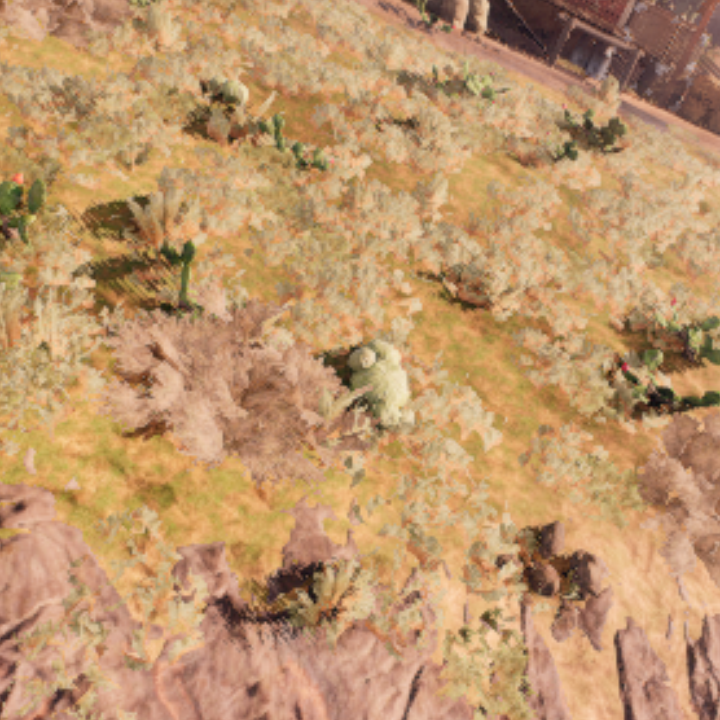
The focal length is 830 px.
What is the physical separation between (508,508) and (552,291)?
2.77 m

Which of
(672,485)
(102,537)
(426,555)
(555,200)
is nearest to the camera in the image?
(102,537)

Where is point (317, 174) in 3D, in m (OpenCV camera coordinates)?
(-0.34, -1.62, 7.66)

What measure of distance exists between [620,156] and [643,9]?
981 centimetres

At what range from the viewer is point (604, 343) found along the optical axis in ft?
23.7

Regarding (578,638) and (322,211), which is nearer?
(578,638)

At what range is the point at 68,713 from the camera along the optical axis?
3768 millimetres

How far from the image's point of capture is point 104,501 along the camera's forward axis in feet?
14.6

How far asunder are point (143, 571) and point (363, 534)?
4.07 feet

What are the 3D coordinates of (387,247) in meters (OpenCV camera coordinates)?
(0.26, -0.92, 7.10)

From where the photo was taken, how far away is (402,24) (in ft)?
39.0

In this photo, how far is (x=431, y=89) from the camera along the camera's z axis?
32.1 feet

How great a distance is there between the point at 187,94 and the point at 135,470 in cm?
465

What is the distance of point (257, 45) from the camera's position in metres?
9.19

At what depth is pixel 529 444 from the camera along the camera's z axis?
19.1 feet

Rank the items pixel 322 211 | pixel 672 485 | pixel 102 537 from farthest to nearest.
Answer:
pixel 322 211 > pixel 672 485 > pixel 102 537

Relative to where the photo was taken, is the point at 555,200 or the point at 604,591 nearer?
the point at 604,591

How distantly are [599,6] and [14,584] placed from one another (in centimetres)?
1762

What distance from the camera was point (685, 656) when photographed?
500 cm

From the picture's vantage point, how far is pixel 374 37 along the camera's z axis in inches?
401

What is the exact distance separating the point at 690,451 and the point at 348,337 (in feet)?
8.73

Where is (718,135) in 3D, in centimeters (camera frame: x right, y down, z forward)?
(824, -505, 1871)

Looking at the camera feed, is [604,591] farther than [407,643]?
Yes
